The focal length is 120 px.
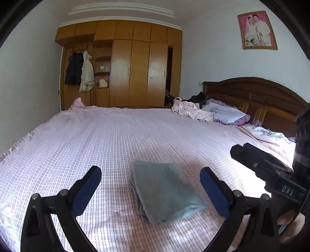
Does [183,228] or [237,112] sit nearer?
[183,228]

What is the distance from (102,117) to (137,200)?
2.687ft

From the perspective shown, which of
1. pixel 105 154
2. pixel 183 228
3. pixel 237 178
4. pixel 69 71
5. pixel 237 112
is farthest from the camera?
pixel 69 71

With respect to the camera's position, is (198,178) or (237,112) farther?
(237,112)

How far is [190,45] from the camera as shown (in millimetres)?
2145

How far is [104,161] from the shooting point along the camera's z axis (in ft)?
1.246

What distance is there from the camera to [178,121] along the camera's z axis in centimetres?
95.4

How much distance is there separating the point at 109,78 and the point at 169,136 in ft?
7.550

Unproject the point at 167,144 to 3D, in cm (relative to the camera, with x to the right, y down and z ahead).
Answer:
(5.7, 8.6, 55.0)

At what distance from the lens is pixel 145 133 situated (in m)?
0.661

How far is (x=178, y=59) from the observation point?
2.533m

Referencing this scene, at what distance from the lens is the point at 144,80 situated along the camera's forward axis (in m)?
2.471

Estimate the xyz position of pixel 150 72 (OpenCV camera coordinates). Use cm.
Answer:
(-8.7, -117.0, 245.2)

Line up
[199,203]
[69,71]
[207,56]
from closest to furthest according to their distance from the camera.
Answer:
[199,203] < [207,56] < [69,71]

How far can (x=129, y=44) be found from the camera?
2.127m

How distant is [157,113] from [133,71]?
1638 mm

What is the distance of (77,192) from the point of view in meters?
0.060

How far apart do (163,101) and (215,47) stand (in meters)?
1.634

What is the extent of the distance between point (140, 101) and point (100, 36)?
179.9 centimetres

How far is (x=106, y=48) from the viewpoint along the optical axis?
234.6 cm

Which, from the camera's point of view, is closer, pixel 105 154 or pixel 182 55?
pixel 105 154

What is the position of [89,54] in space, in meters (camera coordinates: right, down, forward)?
(-1.623, -1.843, 2.295)

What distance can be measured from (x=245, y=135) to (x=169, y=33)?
2823 millimetres
